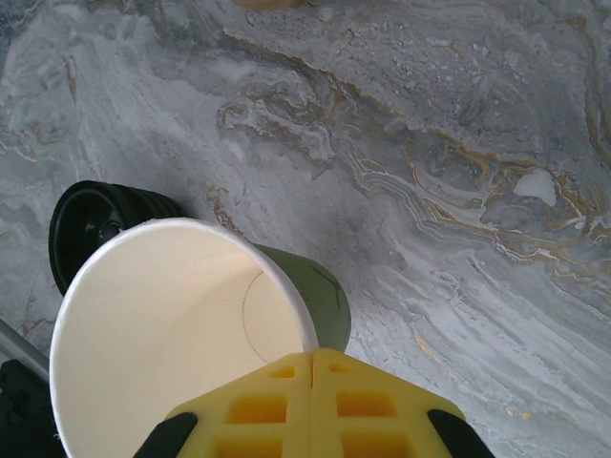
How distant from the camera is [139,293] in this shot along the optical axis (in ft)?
0.429

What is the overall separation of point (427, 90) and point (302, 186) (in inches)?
4.00

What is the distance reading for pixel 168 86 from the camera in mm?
313

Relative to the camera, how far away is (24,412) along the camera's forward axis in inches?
13.90

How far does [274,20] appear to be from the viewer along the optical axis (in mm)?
275

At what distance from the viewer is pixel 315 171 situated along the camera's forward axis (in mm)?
259

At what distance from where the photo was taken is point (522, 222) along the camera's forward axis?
0.685 feet

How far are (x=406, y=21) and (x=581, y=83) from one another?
0.354 ft

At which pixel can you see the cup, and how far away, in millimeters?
(173, 325), 147 millimeters

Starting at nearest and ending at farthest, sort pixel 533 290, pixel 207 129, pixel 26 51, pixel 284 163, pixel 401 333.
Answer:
pixel 533 290, pixel 401 333, pixel 284 163, pixel 207 129, pixel 26 51

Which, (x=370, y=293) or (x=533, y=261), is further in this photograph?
(x=370, y=293)

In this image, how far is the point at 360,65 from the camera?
249mm

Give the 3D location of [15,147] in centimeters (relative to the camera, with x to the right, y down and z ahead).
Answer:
(-31.0, -8.8, 39.3)

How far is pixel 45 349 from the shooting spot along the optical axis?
1.192 feet

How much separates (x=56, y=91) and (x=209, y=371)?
361 mm

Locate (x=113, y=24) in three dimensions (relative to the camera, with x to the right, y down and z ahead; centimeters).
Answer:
(-18.0, -19.0, 34.2)

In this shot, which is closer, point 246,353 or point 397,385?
point 397,385

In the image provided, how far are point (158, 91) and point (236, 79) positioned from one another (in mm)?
78
